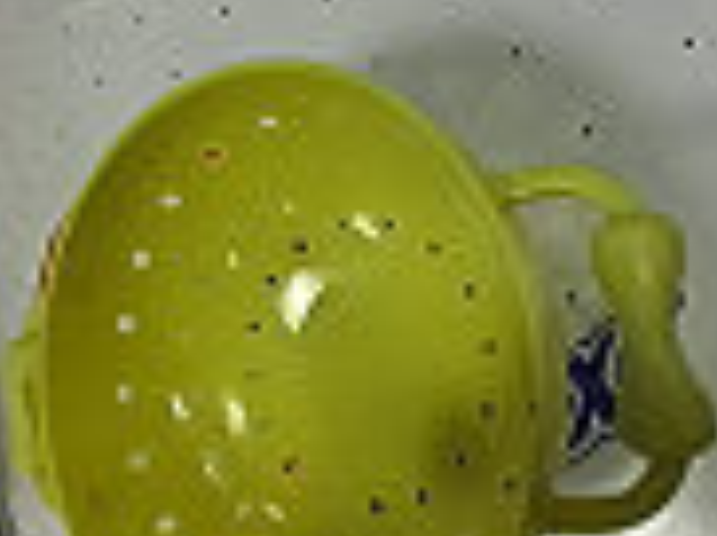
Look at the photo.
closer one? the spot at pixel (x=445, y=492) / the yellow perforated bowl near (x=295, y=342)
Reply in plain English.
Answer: The spot at pixel (x=445, y=492) is nearer.
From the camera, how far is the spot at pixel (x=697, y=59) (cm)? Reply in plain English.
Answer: 13.7 cm from the camera.
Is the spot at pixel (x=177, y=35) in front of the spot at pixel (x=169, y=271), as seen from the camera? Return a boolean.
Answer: False
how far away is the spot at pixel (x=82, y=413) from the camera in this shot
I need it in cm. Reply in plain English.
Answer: Roughly 17.2 cm from the viewpoint.
